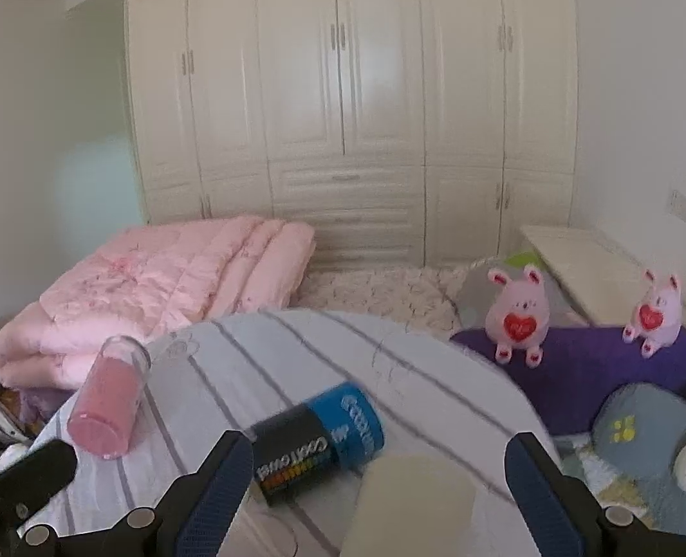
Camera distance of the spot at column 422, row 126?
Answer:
Approximately 183 cm.
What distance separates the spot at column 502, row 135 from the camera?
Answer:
About 178 cm from the camera.
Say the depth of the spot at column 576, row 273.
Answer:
Its depth is about 116 cm.
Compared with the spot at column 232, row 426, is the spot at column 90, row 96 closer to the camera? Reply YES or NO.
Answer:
NO
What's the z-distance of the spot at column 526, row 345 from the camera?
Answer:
The depth is 62 cm.
